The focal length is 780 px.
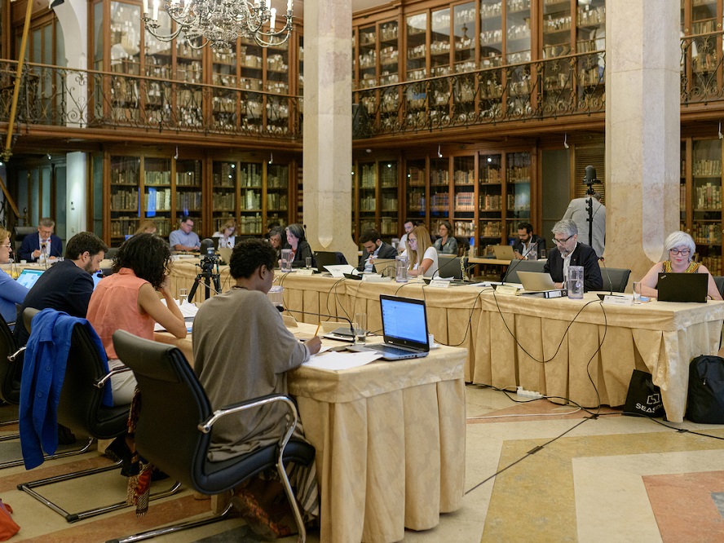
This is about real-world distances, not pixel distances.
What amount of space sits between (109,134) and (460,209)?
5996 millimetres

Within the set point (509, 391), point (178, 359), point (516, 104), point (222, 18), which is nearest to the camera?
point (178, 359)

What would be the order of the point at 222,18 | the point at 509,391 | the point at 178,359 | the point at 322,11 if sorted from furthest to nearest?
the point at 322,11 > the point at 222,18 > the point at 509,391 > the point at 178,359

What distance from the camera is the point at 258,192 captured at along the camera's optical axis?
605 inches

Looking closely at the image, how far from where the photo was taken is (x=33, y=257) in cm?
997

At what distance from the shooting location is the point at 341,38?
418 inches

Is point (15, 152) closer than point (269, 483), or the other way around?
point (269, 483)

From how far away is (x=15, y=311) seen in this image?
5.60 m

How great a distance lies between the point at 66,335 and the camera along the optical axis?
11.9ft

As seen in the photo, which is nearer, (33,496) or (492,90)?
(33,496)

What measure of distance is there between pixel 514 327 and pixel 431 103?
836cm

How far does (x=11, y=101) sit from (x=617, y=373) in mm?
10771

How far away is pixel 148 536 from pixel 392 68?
485 inches

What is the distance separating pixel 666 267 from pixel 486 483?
9.31 ft

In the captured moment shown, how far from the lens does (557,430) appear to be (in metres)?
5.10

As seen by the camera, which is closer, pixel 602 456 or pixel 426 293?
pixel 602 456

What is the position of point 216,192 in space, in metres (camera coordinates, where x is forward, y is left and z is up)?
(14.89, 2.76, 1.49)

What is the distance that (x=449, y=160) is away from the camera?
13722 millimetres

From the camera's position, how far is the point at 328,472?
10.5ft

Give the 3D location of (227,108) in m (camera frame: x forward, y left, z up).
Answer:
(14.46, 2.49, 3.00)

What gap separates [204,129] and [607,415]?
33.3ft

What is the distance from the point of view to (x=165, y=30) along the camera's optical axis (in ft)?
46.5

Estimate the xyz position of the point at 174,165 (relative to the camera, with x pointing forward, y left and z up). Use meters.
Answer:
(14.29, 3.42, 1.94)
